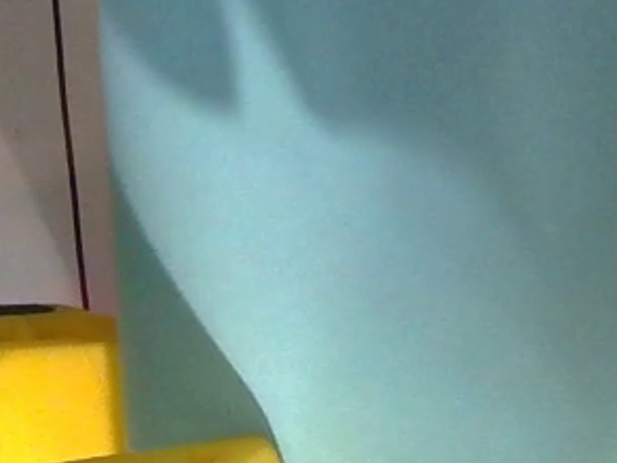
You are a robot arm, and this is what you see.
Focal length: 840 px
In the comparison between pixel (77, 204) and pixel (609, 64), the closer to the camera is pixel (609, 64).
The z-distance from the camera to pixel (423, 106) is 97 mm.
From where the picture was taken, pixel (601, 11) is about 86 mm away.
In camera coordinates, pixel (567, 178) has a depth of 92 mm.
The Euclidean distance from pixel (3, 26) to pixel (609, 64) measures 179 mm.
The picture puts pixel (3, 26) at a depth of 222 mm.
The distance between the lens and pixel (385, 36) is 97 mm.
